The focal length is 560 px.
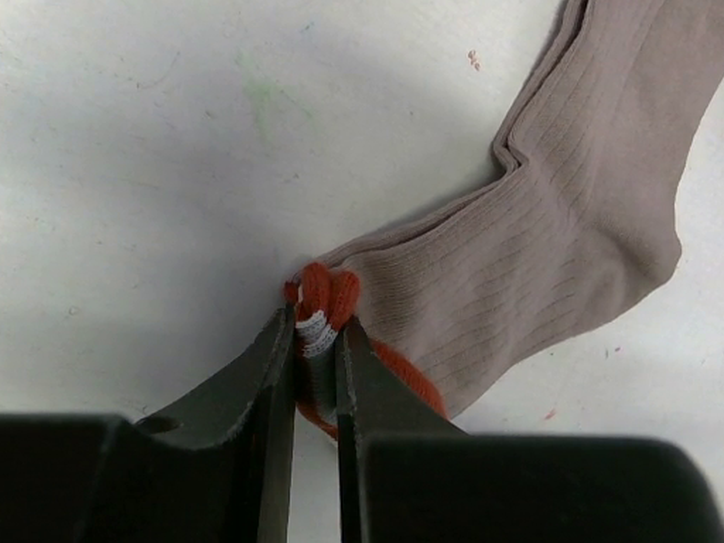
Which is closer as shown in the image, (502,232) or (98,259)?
(98,259)

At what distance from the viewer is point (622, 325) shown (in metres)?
0.236

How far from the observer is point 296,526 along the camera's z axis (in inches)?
7.30

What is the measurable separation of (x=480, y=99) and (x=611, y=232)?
7.9 cm

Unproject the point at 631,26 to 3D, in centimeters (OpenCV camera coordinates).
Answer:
(8.8, -8.0, 18.0)

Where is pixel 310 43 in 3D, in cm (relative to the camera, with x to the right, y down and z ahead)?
(-1.3, -5.6, 13.3)

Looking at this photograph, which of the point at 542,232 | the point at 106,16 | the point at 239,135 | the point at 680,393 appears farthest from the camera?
the point at 680,393

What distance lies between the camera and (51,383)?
0.428ft

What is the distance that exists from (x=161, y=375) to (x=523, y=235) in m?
0.119

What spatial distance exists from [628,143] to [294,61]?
12.8cm

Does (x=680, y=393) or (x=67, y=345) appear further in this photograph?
(x=680, y=393)

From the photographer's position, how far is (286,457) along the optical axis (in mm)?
118

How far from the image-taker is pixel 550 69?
0.562ft

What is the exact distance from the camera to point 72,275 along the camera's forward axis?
0.125 metres

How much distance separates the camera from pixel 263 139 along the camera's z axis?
0.136 meters

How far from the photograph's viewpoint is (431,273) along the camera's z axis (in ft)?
0.552

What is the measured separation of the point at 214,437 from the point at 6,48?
0.091m

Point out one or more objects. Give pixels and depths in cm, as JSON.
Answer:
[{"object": "grey sock", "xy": [570, 184], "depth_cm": 18.9}]
